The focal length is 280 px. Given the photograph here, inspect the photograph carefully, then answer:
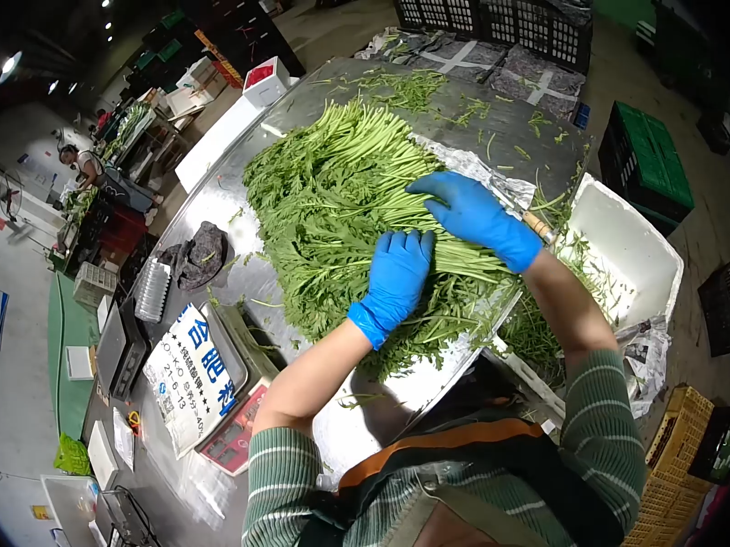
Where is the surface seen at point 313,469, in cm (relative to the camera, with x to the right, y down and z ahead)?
(-4.9, 19.5, 22.5)

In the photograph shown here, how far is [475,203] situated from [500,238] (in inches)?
1.80

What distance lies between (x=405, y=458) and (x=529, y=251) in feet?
0.793

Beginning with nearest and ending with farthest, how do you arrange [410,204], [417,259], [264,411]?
[264,411]
[417,259]
[410,204]

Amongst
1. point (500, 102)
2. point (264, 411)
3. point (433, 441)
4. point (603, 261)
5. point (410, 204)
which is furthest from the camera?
point (603, 261)

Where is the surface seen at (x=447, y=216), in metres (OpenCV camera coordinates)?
(0.092, -0.064, 0.299)

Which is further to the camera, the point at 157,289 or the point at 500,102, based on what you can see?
the point at 157,289

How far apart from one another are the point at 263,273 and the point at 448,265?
0.494m

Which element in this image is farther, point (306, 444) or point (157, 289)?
point (157, 289)

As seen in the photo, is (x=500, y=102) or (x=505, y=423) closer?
(x=505, y=423)

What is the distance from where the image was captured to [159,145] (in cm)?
237.8

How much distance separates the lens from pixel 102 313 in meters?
2.194

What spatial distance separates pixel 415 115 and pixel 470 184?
21.93 inches

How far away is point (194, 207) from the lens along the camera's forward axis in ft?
3.076

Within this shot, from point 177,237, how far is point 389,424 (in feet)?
3.145

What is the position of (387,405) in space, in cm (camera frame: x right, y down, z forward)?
(4.5, 25.3, 49.6)

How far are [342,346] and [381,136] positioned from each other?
13.85 inches

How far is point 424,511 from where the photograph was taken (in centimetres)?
16.4

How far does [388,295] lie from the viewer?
0.354 meters

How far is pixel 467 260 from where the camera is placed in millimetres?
385

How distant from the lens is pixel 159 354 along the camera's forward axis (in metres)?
0.576

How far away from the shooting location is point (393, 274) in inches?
13.95

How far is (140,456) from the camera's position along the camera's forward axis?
2.101ft
